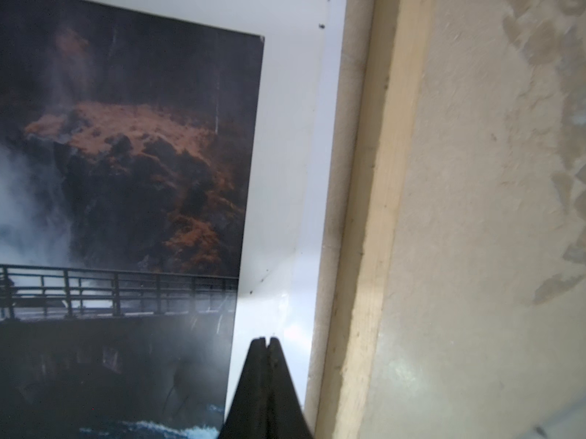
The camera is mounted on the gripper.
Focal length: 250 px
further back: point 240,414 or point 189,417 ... point 189,417
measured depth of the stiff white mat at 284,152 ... 0.111 meters
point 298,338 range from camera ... 0.130 meters
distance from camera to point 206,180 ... 0.105 meters
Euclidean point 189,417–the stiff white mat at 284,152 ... 0.135 meters
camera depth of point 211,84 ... 0.099 meters
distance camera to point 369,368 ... 0.131 meters
